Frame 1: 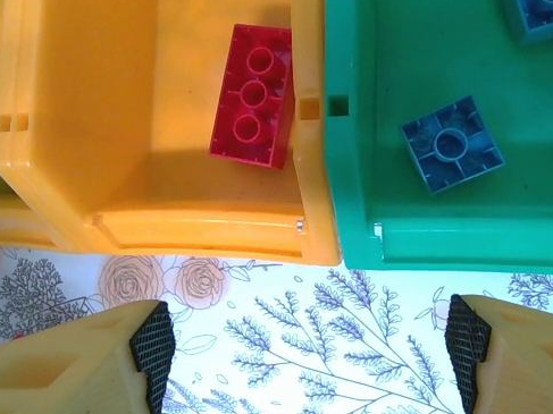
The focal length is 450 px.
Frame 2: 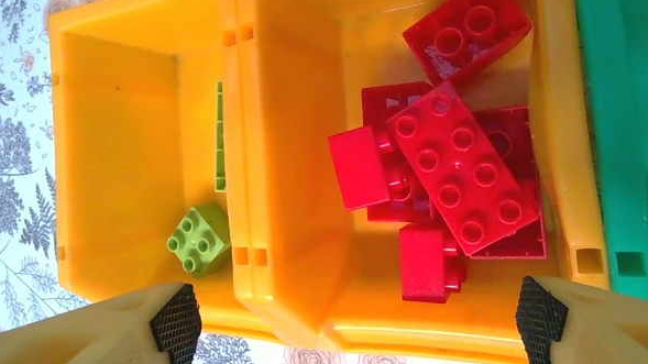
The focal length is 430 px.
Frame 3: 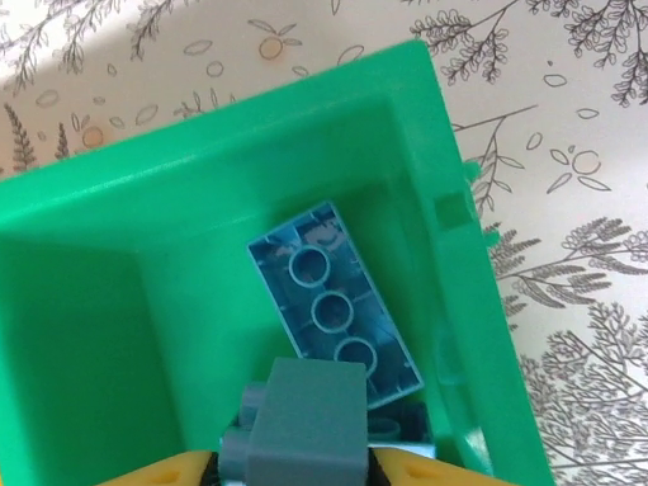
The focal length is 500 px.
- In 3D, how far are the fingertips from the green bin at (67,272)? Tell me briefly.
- My estimate: 9.1cm.
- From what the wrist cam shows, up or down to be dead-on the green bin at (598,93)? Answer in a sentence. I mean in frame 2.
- Head up to aim at the green bin at (598,93).
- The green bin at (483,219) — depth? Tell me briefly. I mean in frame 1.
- Approximately 15.7cm.
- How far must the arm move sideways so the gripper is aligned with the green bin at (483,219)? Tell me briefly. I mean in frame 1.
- 6.3cm right, more or less.
